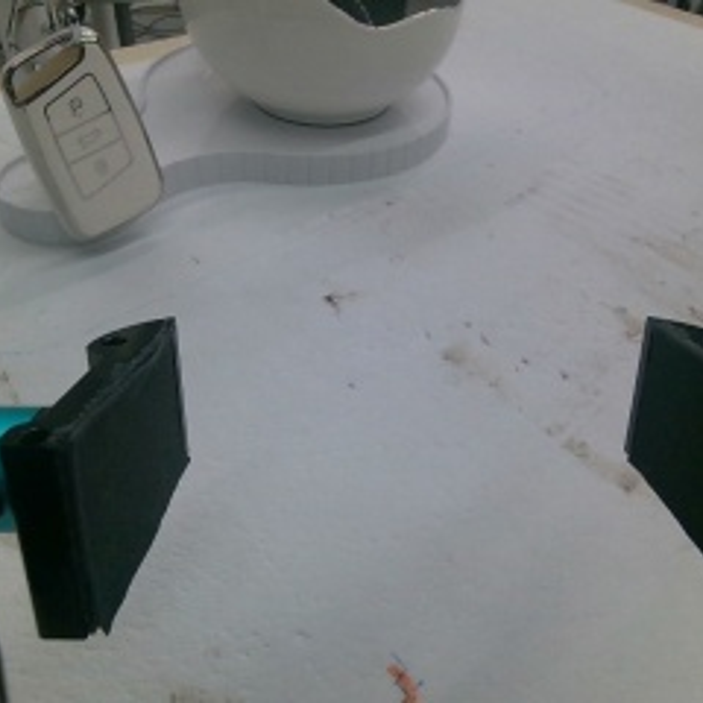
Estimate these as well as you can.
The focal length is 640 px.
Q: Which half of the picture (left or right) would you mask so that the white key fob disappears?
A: left
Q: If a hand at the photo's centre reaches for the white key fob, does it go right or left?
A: left
